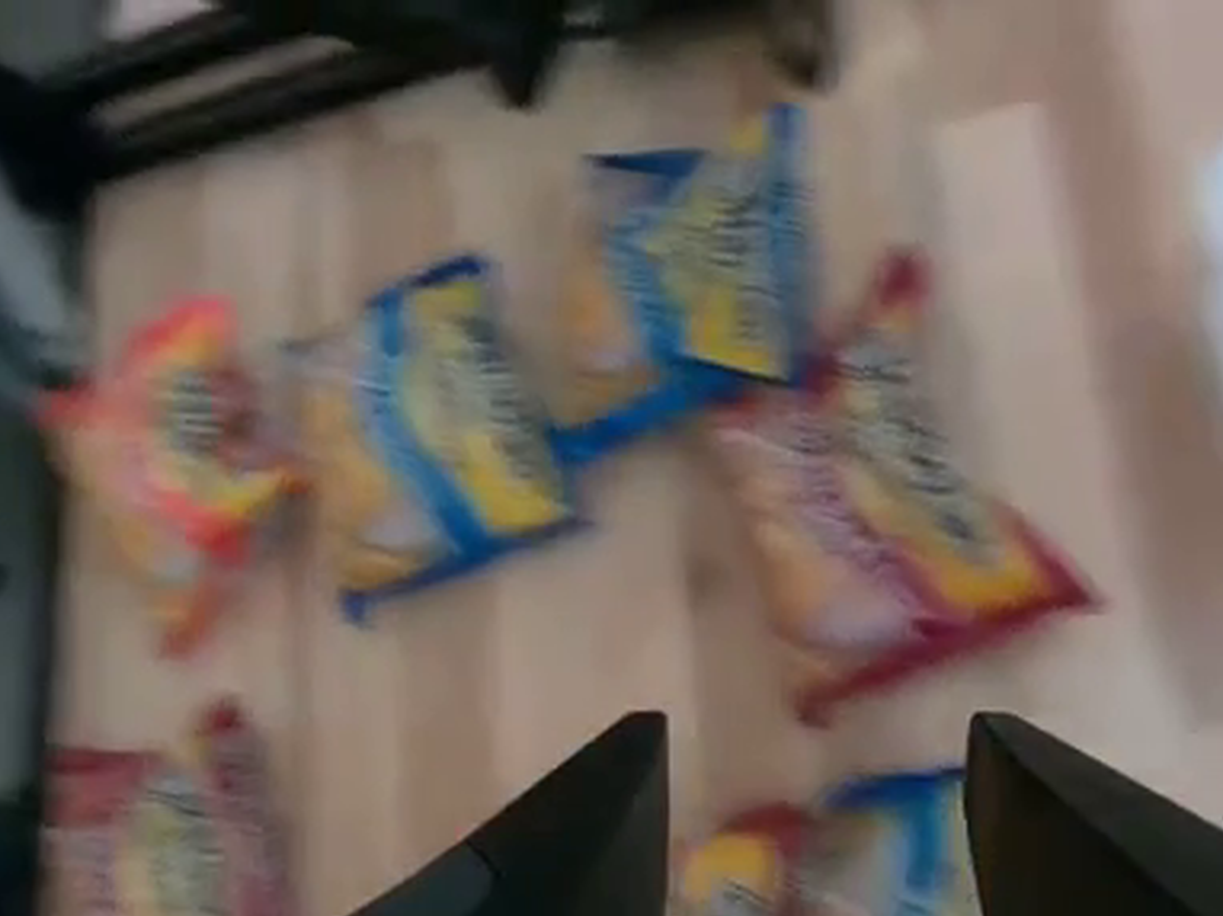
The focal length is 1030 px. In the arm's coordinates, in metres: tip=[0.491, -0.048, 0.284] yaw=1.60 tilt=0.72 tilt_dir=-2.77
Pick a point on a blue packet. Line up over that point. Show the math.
Blue packet: pixel (443, 491)
Going straight down, the gripper lands at: (980, 867)
Gap right in the picture ≈ -0.208 m
Gap up in the picture ≈ 0.153 m
Picture right, in the arm's axes = (cos(yaw), sin(yaw)) = (cos(1.60), sin(1.60)) = (-0.029, 1.000)
Picture up, in the arm's axes = (-sin(yaw), cos(yaw)) = (-1.000, -0.029)
Move = gap right × picture right + gap up × picture up = -0.208 × (-0.029, 1.000) + 0.153 × (-1.000, -0.029) = (-0.147, -0.212) m
Target = tip + move = (0.491, -0.048) + (-0.147, -0.212) = (0.344, -0.260) m
Length of the move = √((-0.147)² + (-0.212)²) = 0.258 m
Lined up to begin with (within 0.02 m)? 0.258 ≥ 0.02, so no
